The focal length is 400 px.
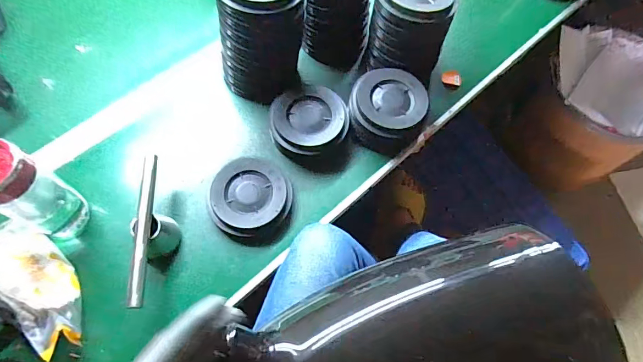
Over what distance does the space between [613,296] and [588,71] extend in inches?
30.30

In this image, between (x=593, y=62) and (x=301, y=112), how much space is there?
1.172m

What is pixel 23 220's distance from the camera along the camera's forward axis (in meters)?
0.517

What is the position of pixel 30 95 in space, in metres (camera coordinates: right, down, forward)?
(-0.485, -0.142, 0.664)

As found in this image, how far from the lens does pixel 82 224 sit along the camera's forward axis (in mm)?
569

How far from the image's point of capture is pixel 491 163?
107.3 centimetres

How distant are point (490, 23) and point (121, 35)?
0.775m

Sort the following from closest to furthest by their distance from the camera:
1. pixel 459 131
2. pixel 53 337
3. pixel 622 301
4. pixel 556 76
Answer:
pixel 53 337, pixel 459 131, pixel 556 76, pixel 622 301

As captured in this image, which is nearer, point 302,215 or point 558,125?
point 302,215

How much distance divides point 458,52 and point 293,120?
519 mm

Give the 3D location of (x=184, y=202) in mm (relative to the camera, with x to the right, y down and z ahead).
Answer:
(-207, 32, 603)

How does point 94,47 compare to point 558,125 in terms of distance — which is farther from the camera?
point 558,125

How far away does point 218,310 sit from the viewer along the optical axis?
30.3 centimetres

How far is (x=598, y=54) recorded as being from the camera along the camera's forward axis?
129.0cm

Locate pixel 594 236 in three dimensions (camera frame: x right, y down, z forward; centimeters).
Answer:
(98.8, 20.2, 144.5)

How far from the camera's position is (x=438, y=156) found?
103.9 centimetres

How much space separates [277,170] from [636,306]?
4.606 ft

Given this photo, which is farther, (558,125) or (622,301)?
(622,301)

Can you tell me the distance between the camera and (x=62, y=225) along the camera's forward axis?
546mm

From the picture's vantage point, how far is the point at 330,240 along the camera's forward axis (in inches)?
20.49

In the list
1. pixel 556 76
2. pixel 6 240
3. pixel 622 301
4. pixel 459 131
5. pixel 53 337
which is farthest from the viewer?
pixel 622 301

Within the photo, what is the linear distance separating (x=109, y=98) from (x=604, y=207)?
5.268 feet

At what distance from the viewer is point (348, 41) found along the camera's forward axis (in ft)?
2.262
